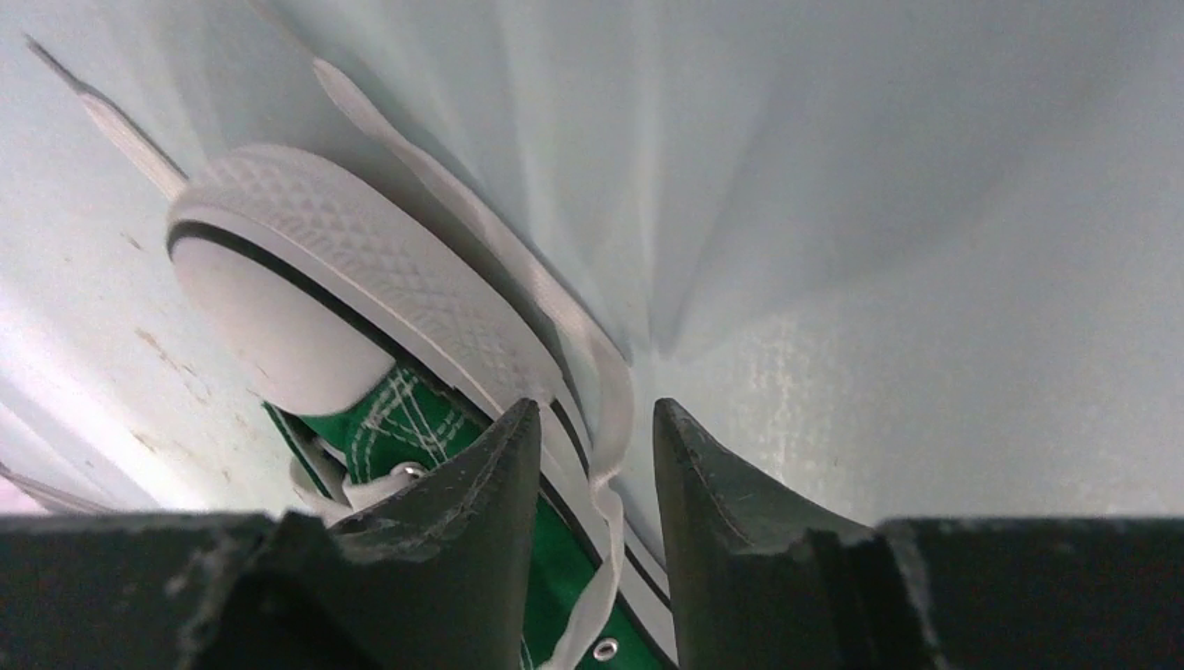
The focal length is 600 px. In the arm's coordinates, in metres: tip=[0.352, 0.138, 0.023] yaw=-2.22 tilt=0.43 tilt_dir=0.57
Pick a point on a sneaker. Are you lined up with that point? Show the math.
Sneaker: pixel (388, 352)
Spot straight below the gripper: (618, 364)
Offset right in the image ≈ -0.041 m
Offset up in the image ≈ 0.022 m
Image right, in the arm's axes = (cos(yaw), sin(yaw)) = (cos(-2.22), sin(-2.22)) = (-0.605, -0.797)
Image up, in the arm's axes = (-sin(yaw), cos(yaw)) = (0.797, -0.605)
Move = offset right * image right + offset up * image up = -0.041 * (-0.605, -0.797) + 0.022 * (0.797, -0.605) = (0.042, 0.019) m
Goal = tip + move = (0.352, 0.138) + (0.042, 0.019) = (0.394, 0.157) m
Length of the move = sqrt(0.042^2 + 0.019^2) = 0.046 m
Lined up (within 0.02 m)? 0.046 >= 0.02, so no
